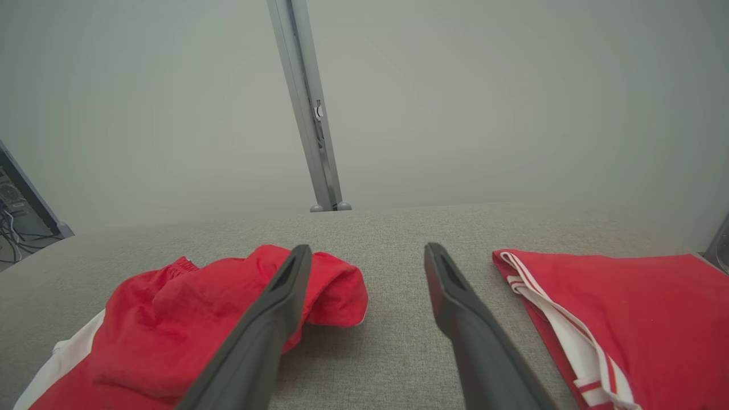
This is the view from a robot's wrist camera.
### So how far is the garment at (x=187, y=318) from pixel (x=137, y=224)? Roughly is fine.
89 cm

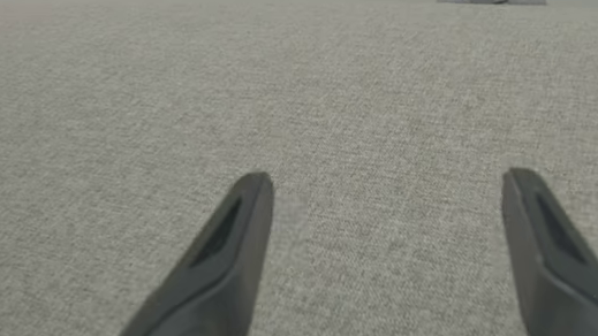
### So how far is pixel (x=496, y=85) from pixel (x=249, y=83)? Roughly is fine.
11 cm

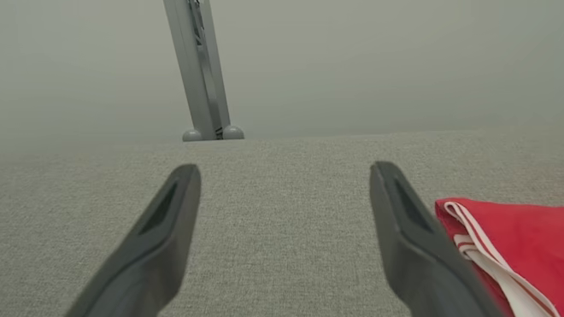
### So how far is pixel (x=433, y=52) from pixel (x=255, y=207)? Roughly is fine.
46 cm

